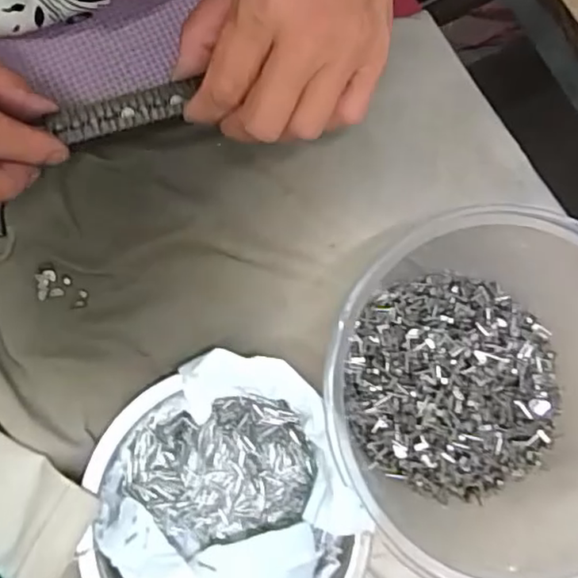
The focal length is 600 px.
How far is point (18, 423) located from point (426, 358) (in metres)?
0.185

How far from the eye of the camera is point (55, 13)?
251mm

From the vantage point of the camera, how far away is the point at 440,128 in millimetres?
320

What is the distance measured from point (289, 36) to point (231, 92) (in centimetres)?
3.3

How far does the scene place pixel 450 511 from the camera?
0.933ft

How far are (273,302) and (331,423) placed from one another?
3.34 inches

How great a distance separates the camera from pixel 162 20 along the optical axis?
0.986ft

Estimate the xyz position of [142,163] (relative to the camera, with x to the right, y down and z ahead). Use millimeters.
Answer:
(-73, -62, 284)

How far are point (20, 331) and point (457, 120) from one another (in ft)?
0.818

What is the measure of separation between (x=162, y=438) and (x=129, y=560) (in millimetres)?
51

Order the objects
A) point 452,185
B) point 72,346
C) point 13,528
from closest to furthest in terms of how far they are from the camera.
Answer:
1. point 13,528
2. point 72,346
3. point 452,185

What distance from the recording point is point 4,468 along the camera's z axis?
0.255 metres

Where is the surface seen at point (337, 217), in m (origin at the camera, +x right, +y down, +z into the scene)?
(0.024, -0.037, 0.297)

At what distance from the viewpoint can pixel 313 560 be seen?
0.280m

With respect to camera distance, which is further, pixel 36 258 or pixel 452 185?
pixel 452 185

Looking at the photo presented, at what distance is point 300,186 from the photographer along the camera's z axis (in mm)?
297

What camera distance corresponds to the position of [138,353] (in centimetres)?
28.1

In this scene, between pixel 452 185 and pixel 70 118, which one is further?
pixel 452 185

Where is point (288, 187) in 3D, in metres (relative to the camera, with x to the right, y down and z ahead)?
(-0.001, -0.052, 0.296)

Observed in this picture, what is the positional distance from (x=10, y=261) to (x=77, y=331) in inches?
1.80

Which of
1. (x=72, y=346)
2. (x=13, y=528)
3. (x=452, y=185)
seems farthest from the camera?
(x=452, y=185)

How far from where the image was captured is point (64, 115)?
26.4 cm
